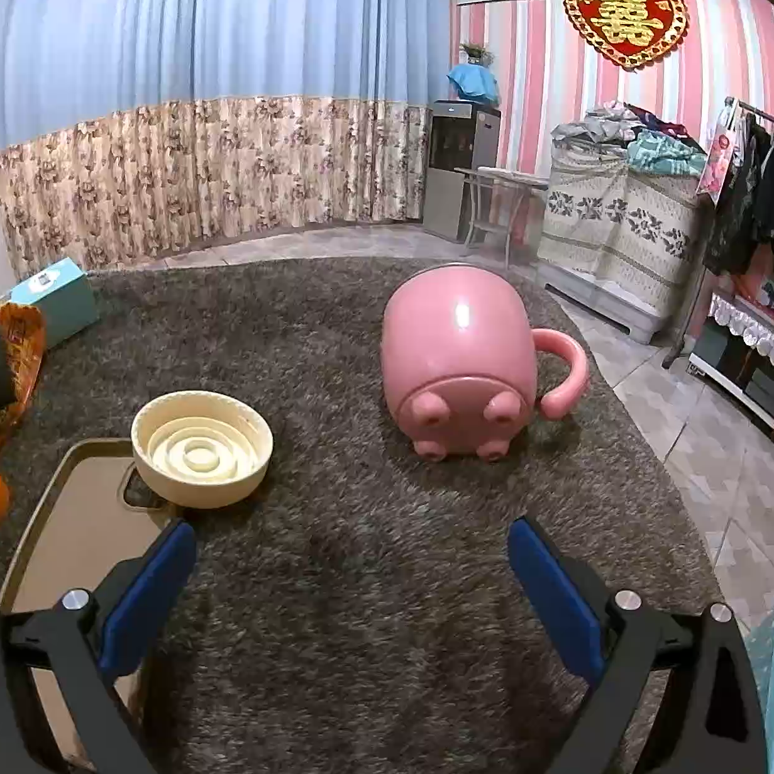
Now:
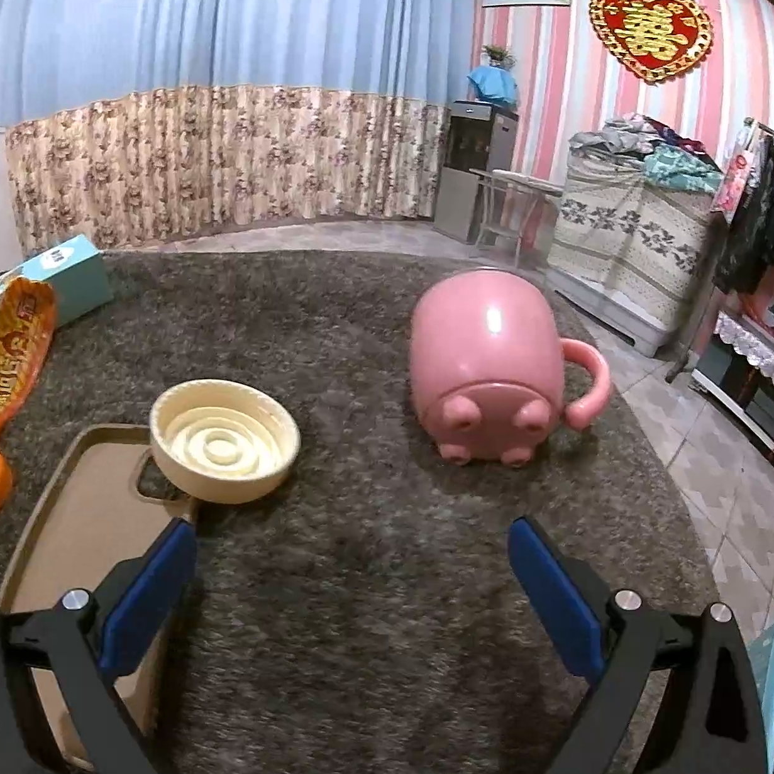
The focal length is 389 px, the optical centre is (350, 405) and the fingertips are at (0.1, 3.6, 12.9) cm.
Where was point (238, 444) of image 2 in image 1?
[217, 451]
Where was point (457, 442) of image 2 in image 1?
[429, 439]
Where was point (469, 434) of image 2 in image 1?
[439, 430]
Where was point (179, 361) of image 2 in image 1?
[163, 375]
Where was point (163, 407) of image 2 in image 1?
[143, 419]
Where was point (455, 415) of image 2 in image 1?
[423, 411]
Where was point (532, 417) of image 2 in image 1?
[500, 409]
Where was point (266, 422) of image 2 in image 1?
[244, 429]
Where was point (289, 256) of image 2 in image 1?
[270, 267]
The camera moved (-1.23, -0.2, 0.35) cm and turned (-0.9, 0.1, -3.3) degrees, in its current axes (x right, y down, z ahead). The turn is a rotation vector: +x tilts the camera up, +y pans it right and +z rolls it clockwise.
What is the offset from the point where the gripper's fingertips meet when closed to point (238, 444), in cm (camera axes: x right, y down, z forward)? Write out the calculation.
In image 1: (217, 451)
Lens distortion: too large to triangulate
Depth: about 14.7 cm
Right of the camera: about -4.4 cm
Down from the camera: about 1.5 cm
Offset = (right, down, depth) - fingertips = (-4.4, 1.5, 14.7) - (0.1, 3.6, 12.9) = (-4.5, -2.1, 1.8) cm
Between the fingers? no
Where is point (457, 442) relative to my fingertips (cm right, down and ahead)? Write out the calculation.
In image 1: (429, 439)
Lens distortion: small
With the camera's turn undone = (429, 439) rotated by (0.9, -0.1, 3.3) degrees = (426, 437)
Disparity in x = 426 - 457 = -31 px
Pixels from centre = 426 - 350 = 76 px
Depth = (focal length * move right - pixels from centre * move ahead) / disparity = (389 * (-1.23) - 76 * 0.35) / (-31) = (-478.47 - 26.6) / (-31) = -505.07 / (-31) = 16.3 cm
Right of the camera = (x - centre x) * depth / focal length = (457 - 350) * 16.3 / 389 = 4.5 cm
Down from the camera = (y - centre y) * depth / focal length = (442 - 405) * 16.3 / 389 = 1.6 cm
Offset = (right, down, depth) - fingertips = (4.5, 1.6, 16.3) - (0.1, 3.6, 12.9) = (4.4, -2.0, 3.4) cm
Between the fingers? no
